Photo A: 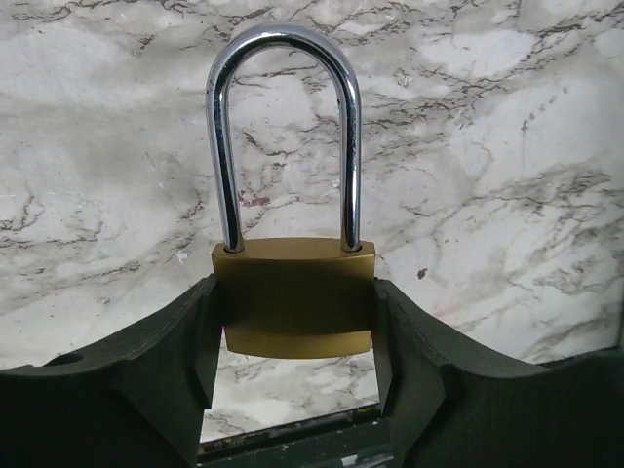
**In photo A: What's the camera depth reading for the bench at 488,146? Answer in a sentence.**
The bench at 488,146 sits about 25.0 centimeters away.

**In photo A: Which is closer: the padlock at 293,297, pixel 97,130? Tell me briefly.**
Closer: the padlock at 293,297

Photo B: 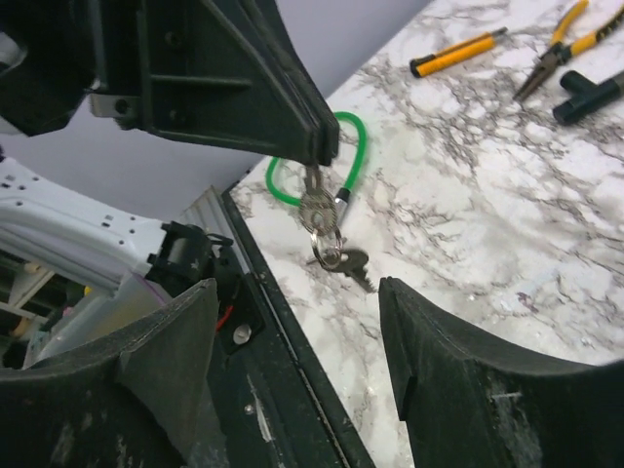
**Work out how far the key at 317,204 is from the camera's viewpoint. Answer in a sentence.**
That's 14.5 centimeters.

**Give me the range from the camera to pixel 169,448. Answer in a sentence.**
It's 9.5 centimeters away.

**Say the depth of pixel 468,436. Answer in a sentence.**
I'd say 6.4 centimeters.

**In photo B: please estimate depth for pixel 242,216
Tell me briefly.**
68.8 centimeters or so.

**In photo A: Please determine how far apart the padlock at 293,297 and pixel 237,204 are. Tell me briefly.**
Roughly 3.8 centimeters.

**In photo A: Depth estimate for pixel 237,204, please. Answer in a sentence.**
It's about 13.4 centimeters away.

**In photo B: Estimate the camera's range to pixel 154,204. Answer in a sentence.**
I'd estimate 77.5 centimeters.

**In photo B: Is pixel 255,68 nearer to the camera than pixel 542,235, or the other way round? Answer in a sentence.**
Pixel 255,68 is closer.

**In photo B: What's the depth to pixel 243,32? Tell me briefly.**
Roughly 13.3 centimeters.

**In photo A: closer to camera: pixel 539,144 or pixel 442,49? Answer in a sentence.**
It looks like pixel 442,49 is nearer.

